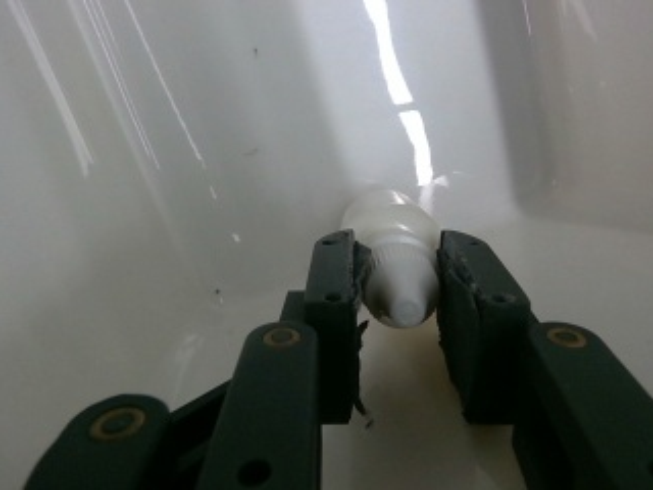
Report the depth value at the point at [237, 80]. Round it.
~16 cm.
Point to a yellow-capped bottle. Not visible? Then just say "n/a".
n/a
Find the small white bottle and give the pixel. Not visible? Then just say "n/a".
[394, 262]
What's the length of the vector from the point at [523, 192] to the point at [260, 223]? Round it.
~11 cm.
